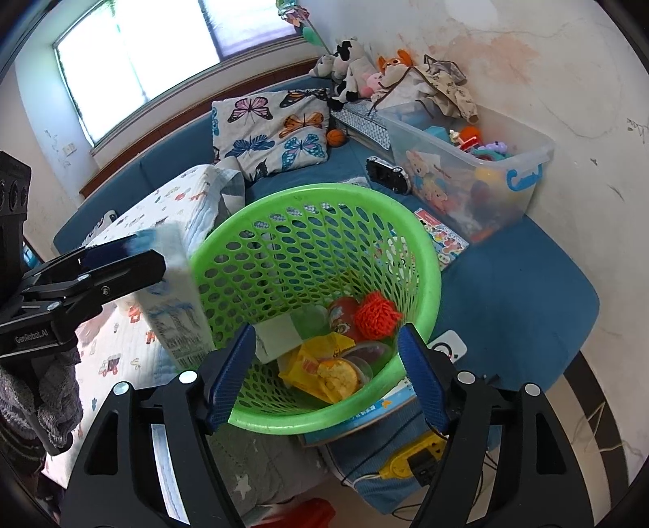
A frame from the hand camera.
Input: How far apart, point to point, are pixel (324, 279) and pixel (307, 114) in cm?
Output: 97.9cm.
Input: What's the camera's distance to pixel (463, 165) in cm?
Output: 42.4cm.
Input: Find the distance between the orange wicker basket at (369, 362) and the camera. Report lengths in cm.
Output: This photo doesn't show any orange wicker basket.
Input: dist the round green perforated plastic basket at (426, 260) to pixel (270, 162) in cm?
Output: 99.3cm.
